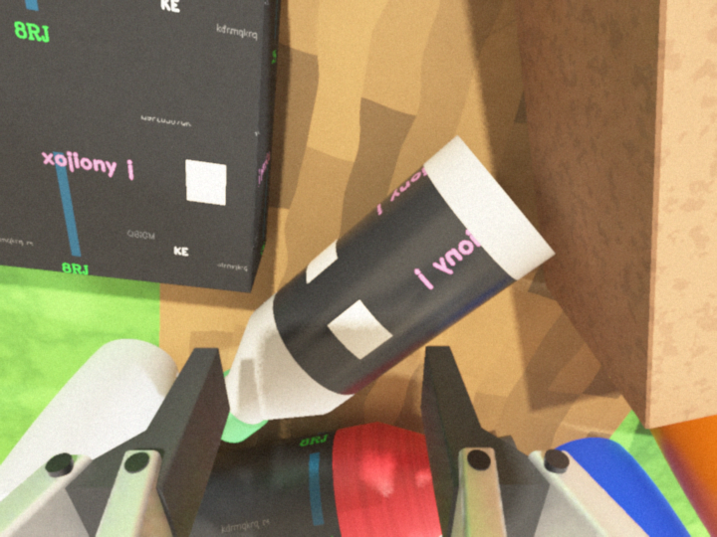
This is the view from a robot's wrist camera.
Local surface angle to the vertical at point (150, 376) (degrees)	6 deg
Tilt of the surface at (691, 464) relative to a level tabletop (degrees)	85 deg
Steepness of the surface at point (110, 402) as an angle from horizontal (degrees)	87 deg
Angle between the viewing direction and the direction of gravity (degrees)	31 deg
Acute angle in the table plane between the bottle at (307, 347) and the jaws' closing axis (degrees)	43 deg
